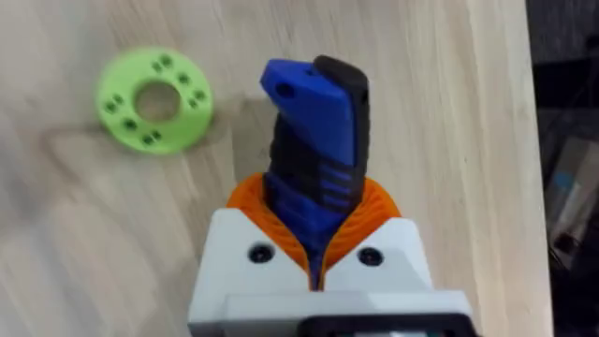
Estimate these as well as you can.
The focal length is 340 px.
Query: Would you say the spot at pixel column 453, row 244 lies more than 60 centimeters from where the camera is?
Result: No.
Query: What distance separates the screwdriver located at column 314, row 140 from the camera?
Result: 15.0 centimeters.
Query: How much further from the lens than the spot at pixel column 107, row 120 is the spot at pixel column 292, row 41?
Result: 6.2 centimeters.
Query: What is the depth value of the spot at pixel column 108, row 168?
Result: 29.5 centimeters.
Query: Please estimate how far the spot at pixel column 335, row 48 lies from the spot at pixel column 238, row 96.
Result: 11.3 centimeters.
Query: Give me the range from the camera to the spot at pixel column 238, row 96.
Result: 32.4 centimeters.
Query: Kindly provide the distance between the screwdriver located at column 314, row 140 and the spot at pixel column 292, row 41.
Result: 21.5 centimeters.
